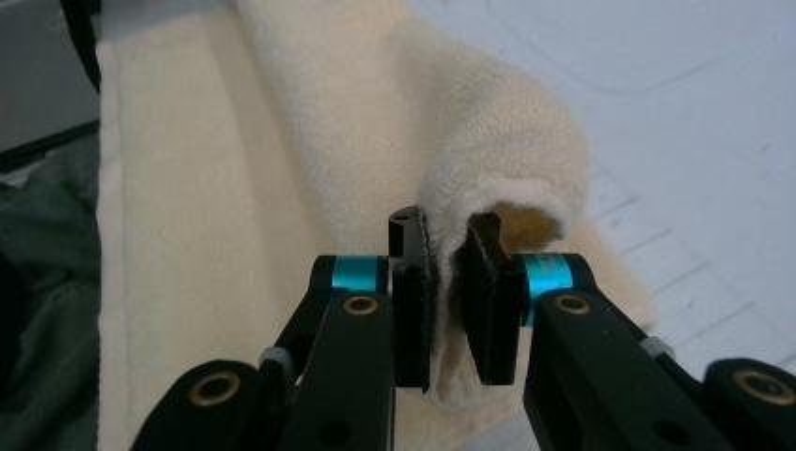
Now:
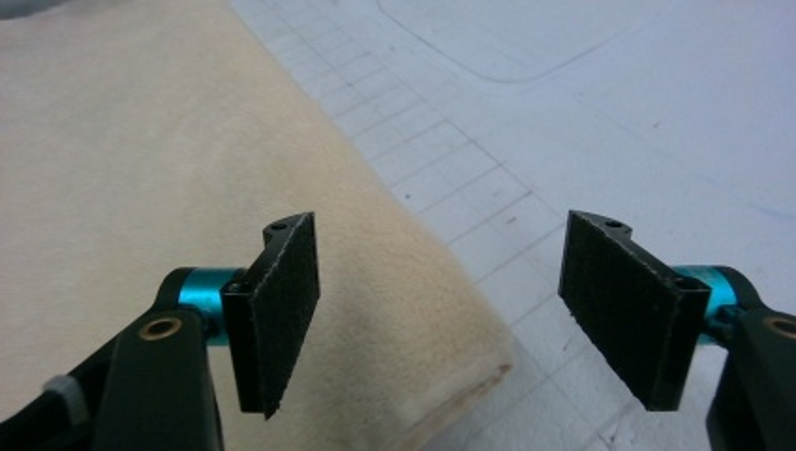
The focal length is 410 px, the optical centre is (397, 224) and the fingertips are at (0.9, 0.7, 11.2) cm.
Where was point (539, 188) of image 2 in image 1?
[643, 196]
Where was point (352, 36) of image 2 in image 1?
[463, 35]
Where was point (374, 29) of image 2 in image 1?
[484, 30]
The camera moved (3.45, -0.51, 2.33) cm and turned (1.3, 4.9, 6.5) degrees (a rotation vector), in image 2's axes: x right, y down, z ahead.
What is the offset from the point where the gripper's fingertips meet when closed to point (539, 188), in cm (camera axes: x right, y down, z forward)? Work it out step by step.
In image 1: (643, 196)
Lens distortion: small
Corrected for the turn = (643, 196) rotated by (-1.3, -4.9, -6.5) degrees = (593, 182)
Parallax in x = 593 − 539 = 54 px
Pixels from centre = 593 − 397 = 196 px
Depth = (focal length × move right − pixels from centre × move ahead) / parallax = (410 × 3.45 − 196 × 2.33) / 54 = (1414.5 − 456.68) / 54 = 957.82 / 54 = 17.7 cm
Right of the camera = (x − centre x) × depth / focal length = (539 − 397) × 17.7 / 410 = 6.1 cm
Down from the camera = (y − centre y) × depth / focal length = (188 − 224) × 17.7 / 410 = -1.6 cm
Offset = (right, down, depth) − fingertips = (6.1, -1.6, 17.7) − (0.9, 0.7, 11.2) = (5.2, -2.3, 6.5) cm
Would the fingertips close on that exact spot? no
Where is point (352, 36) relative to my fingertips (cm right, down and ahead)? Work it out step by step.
In image 1: (463, 35)
Lens distortion: small
Corrected for the turn = (463, 35) rotated by (-1.3, -4.9, -6.5) degrees = (406, 43)
Parallax in x = 406 − 352 = 54 px
Pixels from centre = 406 − 397 = 9 px
Depth = (focal length × move right − pixels from centre × move ahead) / parallax = (410 × 3.45 − 9 × 2.33) / 54 = (1414.5 − 20.97) / 54 = 1393.53 / 54 = 25.8 cm
Right of the camera = (x − centre x) × depth / focal length = (352 − 397) × 25.8 / 410 = -2.8 cm
Down from the camera = (y − centre y) × depth / focal length = (36 − 224) × 25.8 / 410 = -11.8 cm
Offset = (right, down, depth) − fingertips = (-2.8, -11.8, 25.8) − (0.9, 0.7, 11.2) = (-3.7, -12.5, 14.6) cm
Would the fingertips close on that exact spot? no
